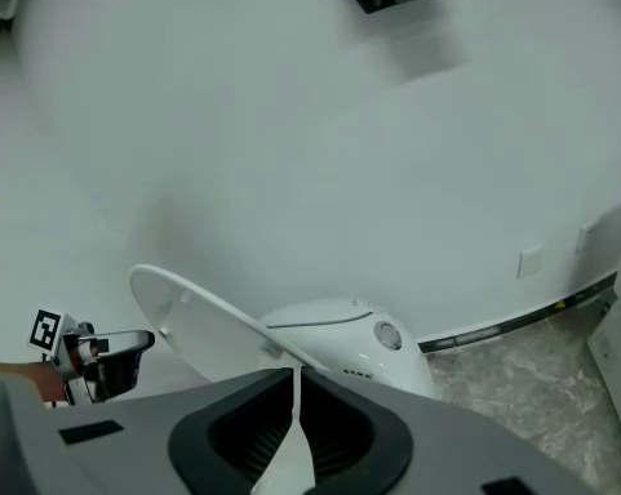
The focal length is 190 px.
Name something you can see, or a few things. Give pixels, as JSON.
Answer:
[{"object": "lid", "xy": [200, 315]}]

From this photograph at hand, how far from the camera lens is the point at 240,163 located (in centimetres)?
40.1

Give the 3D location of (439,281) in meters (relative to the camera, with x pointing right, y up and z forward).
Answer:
(0.356, -0.086, 0.480)

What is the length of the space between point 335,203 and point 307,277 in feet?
0.774

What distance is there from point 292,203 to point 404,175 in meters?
0.241

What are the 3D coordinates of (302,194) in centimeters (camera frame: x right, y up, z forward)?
(-1.6, 11.7, 42.1)

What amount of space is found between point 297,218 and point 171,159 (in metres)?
0.356

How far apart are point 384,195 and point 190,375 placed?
94.5 cm

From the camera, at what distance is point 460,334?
1.908 ft

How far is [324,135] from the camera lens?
34.8 cm

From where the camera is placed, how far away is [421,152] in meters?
0.329

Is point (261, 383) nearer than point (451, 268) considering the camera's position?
Yes

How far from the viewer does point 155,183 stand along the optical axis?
1.479 feet

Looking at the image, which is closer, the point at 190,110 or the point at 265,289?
the point at 190,110

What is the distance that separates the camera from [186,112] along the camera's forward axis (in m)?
0.342

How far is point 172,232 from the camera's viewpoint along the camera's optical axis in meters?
0.546

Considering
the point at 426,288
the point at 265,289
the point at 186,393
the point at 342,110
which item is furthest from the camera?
the point at 265,289

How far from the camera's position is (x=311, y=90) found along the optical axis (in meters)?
0.305
